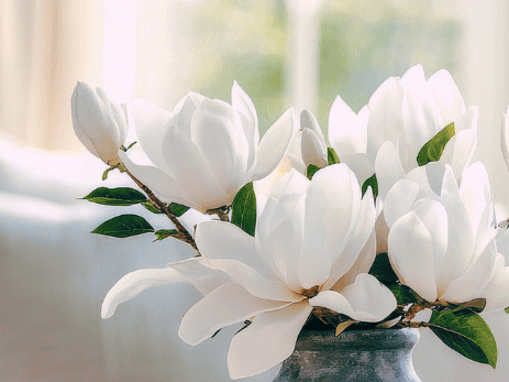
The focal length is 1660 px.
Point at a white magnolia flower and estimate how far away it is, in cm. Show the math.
Position in the image: (289, 268)
Edge pixels: (190, 342), (371, 195)
Apparent size = √((371 - 190)² + (342 - 195)²) = 233 px
Physical size ≈ 17.3 cm
Depth = focal length × physical size / apparent size = 1660 × 17.3 / 233 = 123.3 cm
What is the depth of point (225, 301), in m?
1.259
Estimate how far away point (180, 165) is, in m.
1.255
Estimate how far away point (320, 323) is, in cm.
130.1
